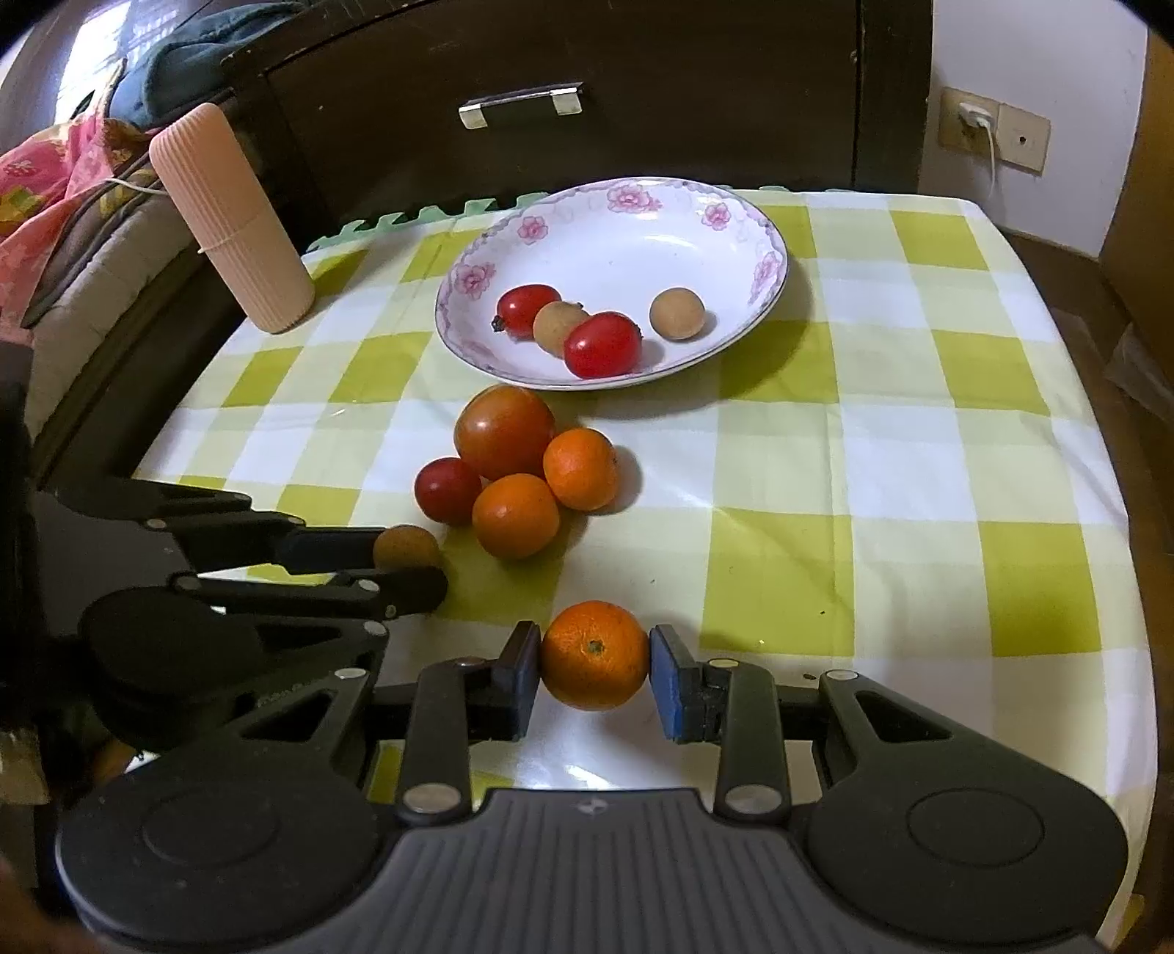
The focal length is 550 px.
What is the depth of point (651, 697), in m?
0.183
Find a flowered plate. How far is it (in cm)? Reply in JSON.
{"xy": [613, 243], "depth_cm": 30.7}
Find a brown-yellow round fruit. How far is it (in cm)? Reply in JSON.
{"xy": [405, 544], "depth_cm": 21.4}
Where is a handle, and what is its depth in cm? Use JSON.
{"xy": [523, 104], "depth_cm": 29.8}
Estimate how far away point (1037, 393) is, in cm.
20.0
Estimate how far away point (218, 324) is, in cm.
39.5
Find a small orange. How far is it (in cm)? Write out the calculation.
Location: (593, 654)
Edges: (594, 601), (594, 709)
Size in the image = 709 - 601 = 108 px
True size ~ 2.9 cm
Depth = focal length * true size / size in the image = 550 * 2.9 / 108 = 14.8 cm
